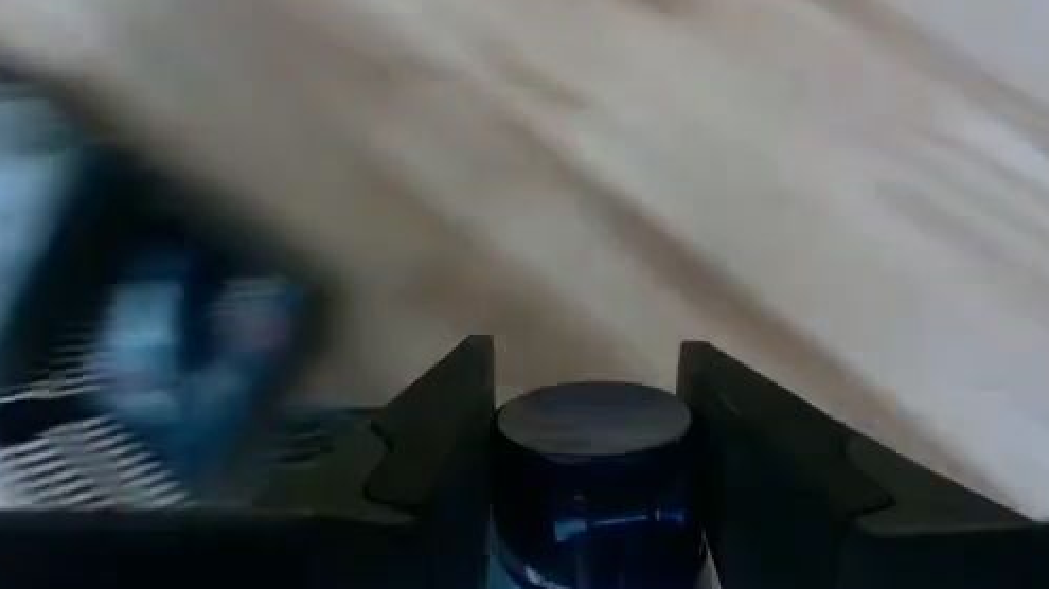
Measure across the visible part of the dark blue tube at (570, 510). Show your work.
Physical span ~ 2.6 cm
Endpoints: (490, 510), (700, 510)
Span in pixels = 700 - 490 = 210 px
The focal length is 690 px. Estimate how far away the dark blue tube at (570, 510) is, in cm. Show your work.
Depth = focal length * physical span / span in pixels = 690 * 2.6 / 210 = 8.5 cm
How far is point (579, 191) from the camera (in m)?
0.249
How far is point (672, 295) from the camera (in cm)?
24.0
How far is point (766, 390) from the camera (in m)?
0.084
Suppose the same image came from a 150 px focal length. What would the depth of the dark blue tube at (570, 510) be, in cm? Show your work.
Depth = focal length * physical span / span in pixels = 150 * 2.6 / 210 = 1.9 cm
